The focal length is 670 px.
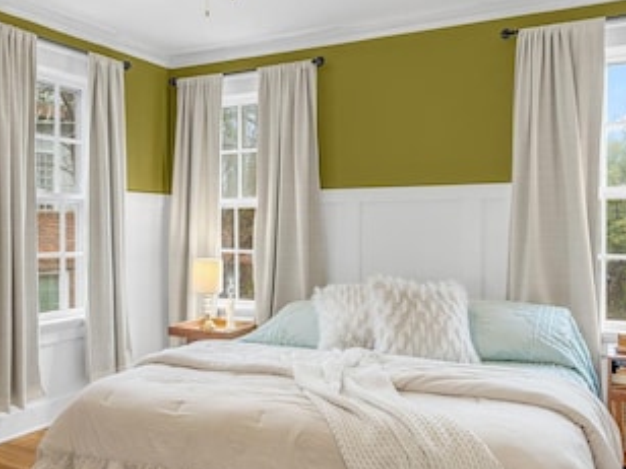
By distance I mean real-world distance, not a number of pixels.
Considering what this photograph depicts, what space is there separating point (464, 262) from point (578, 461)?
2.20 m

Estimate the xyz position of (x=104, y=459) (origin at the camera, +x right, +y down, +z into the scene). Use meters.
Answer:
(-0.84, 0.91, 2.62)

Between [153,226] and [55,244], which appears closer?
[55,244]

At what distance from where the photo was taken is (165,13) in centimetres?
427

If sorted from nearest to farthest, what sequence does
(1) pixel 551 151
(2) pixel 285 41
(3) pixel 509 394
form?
(3) pixel 509 394
(1) pixel 551 151
(2) pixel 285 41

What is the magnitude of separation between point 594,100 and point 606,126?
0.23 metres

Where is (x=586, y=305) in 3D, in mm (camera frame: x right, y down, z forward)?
(1514, 399, 3999)

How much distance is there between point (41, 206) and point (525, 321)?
3019mm

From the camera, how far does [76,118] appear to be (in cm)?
447

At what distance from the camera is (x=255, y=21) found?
452 cm

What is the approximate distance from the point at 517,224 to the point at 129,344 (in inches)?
106

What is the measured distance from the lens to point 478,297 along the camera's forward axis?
4.34 metres

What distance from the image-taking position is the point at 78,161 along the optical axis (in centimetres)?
448

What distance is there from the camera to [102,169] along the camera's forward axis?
14.6ft

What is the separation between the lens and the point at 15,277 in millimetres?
3725

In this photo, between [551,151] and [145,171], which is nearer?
[551,151]

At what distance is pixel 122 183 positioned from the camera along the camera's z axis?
4.63m

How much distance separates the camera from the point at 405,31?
456 cm

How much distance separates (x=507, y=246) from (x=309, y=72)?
70.1 inches

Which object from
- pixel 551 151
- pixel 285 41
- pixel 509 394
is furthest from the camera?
pixel 285 41

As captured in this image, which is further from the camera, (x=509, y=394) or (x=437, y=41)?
(x=437, y=41)

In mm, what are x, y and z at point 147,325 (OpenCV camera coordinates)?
(-1304, 714, 5115)

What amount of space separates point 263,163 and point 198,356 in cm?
194
